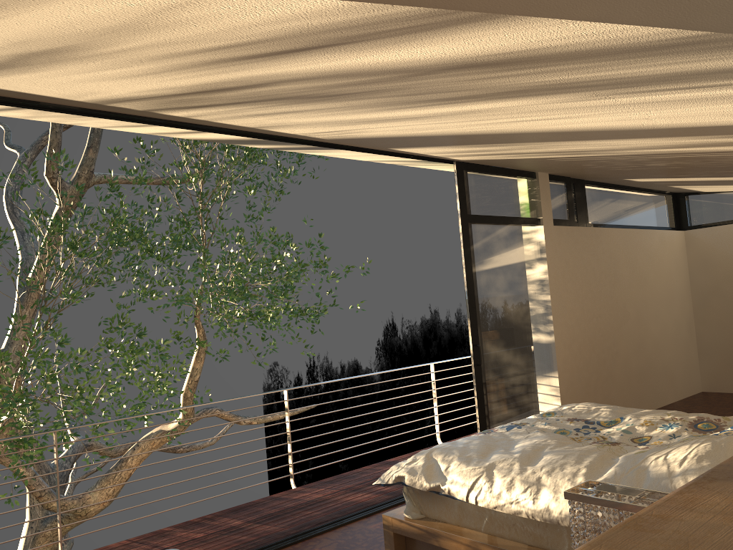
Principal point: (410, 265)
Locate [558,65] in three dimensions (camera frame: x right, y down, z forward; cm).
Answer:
(51, -69, 218)

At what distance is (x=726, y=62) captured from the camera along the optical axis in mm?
2096

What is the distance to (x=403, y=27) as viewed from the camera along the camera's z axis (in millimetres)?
1821

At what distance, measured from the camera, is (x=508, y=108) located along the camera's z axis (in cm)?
294

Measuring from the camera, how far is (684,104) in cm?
275

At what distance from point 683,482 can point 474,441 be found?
128cm

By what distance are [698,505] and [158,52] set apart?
2059 millimetres

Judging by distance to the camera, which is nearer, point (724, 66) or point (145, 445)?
point (724, 66)

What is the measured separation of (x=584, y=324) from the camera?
609cm

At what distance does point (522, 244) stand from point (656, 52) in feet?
11.9

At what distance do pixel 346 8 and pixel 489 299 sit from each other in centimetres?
376

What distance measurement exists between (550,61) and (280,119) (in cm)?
173

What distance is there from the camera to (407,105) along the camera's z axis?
2.94m

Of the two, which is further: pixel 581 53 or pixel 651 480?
pixel 651 480

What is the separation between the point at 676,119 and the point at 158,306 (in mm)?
6059

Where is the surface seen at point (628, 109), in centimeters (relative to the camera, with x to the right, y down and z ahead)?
(99, -71, 289)

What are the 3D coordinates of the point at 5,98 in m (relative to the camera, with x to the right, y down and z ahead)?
(-1.90, -0.78, 2.97)

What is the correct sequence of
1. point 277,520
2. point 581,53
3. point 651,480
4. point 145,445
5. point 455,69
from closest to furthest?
point 581,53
point 455,69
point 651,480
point 277,520
point 145,445

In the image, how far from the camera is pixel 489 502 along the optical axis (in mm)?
2869

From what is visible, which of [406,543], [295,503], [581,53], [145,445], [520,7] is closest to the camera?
[520,7]

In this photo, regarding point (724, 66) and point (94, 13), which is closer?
point (94, 13)

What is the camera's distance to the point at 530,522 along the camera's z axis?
109 inches

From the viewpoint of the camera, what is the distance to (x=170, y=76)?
2495 millimetres
